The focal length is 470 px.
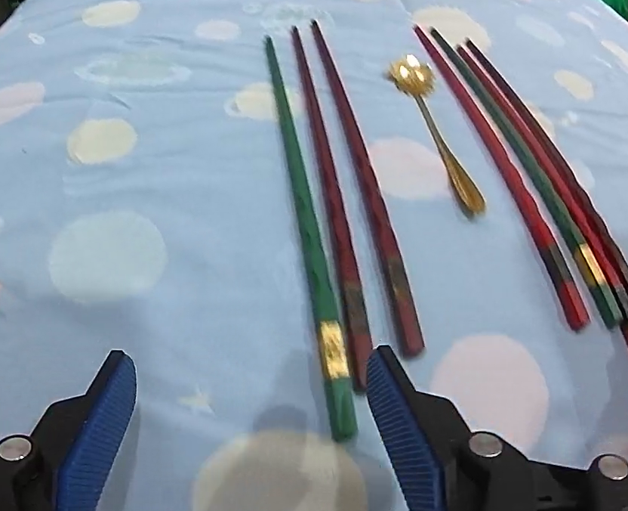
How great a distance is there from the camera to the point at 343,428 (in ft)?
0.460

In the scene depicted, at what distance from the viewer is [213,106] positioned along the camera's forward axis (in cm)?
22.8

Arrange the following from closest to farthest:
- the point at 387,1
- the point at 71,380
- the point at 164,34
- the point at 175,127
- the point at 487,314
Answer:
the point at 71,380, the point at 487,314, the point at 175,127, the point at 164,34, the point at 387,1

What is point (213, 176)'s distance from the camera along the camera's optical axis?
199 millimetres

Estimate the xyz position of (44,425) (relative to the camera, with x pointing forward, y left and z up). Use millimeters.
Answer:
(78, 53, -36)

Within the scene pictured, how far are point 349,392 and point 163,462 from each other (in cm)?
6.3

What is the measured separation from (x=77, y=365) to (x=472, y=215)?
6.80 inches

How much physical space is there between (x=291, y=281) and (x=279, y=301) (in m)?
0.010

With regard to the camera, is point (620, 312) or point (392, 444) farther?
point (620, 312)

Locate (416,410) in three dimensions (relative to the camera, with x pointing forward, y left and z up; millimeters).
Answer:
(93, -22, -33)

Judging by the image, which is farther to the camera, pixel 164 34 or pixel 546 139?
pixel 164 34

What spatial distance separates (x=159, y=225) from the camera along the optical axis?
0.180 meters

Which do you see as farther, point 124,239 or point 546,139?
point 546,139

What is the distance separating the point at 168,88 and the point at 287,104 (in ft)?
0.220

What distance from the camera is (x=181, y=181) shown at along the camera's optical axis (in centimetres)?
19.5

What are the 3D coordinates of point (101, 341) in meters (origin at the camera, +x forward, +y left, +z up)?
(0.147, 0.073, -0.031)

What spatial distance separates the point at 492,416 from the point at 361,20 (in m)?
0.271

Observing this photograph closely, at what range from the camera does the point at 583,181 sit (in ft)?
0.746

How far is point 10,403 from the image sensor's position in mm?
128

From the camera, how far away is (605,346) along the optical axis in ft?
0.549

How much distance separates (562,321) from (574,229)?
0.051m

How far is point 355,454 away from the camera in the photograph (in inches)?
5.39

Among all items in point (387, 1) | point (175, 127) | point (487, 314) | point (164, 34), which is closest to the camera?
point (487, 314)
